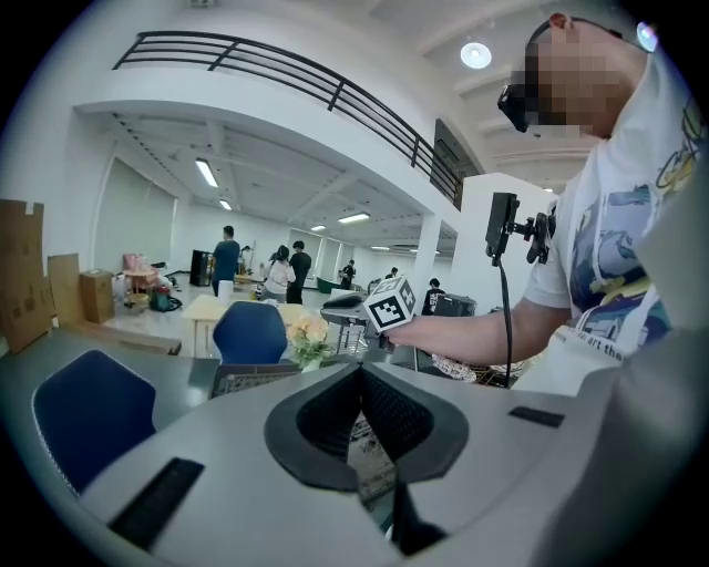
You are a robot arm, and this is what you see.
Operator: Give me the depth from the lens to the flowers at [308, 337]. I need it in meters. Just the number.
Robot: 0.46
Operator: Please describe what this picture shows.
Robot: A wide-angle view from a gripper shows a bright, white-walled room with a balcony, where a person wearing head-mounted equipment stands close by on the right and several other people stand in the background.
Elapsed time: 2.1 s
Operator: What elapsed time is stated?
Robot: 2.1 seconds
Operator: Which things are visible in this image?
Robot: Visible are people, blue chairs, tables, flowers, cardboard boxes, a white cube with black square markers, ceiling lights, a balcony railing and dark gripper jaws.
